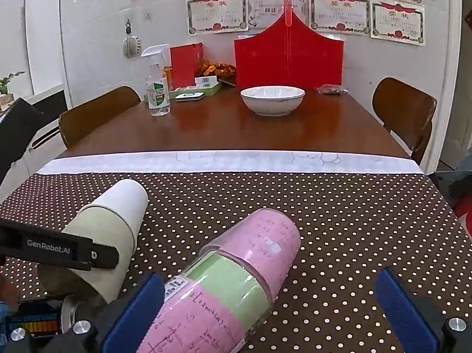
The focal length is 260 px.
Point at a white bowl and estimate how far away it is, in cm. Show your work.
Pixel: (271, 101)
Edges: (243, 101), (301, 101)
Span in pixels = 301 - 243 = 58 px
True span ≈ 14.5 cm
Depth = focal length × true span / span in pixels = 260 × 14.5 / 58 = 65.0 cm
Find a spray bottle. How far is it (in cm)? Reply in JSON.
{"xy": [156, 82], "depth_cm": 66.3}
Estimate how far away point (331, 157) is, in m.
0.44
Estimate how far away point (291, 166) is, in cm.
41.4
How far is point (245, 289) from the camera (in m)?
0.16
